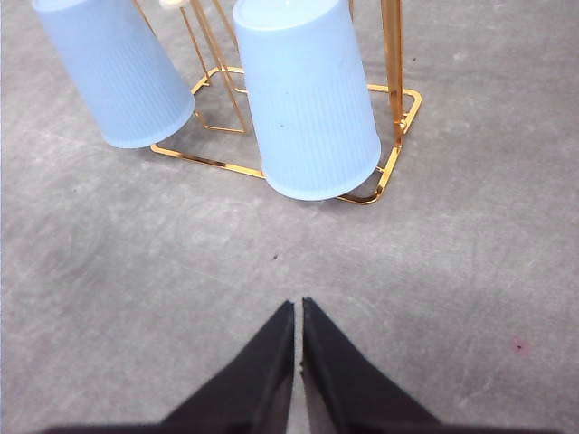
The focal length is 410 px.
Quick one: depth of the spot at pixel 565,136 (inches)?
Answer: 11.7 inches
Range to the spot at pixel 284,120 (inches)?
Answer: 8.7 inches
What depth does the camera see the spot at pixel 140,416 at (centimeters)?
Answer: 24.4 centimeters
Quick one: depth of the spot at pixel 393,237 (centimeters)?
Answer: 27.8 centimeters
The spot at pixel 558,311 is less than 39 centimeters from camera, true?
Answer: yes
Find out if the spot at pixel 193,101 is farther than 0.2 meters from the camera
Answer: yes
